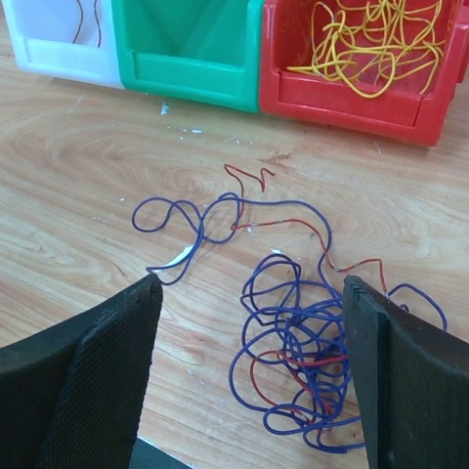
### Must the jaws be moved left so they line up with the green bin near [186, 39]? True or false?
True.

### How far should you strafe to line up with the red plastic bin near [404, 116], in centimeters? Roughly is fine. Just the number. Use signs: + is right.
9

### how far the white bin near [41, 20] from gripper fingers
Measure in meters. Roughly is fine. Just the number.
0.36

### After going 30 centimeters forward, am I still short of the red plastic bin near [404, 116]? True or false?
False.

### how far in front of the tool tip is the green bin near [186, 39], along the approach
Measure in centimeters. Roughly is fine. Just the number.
29

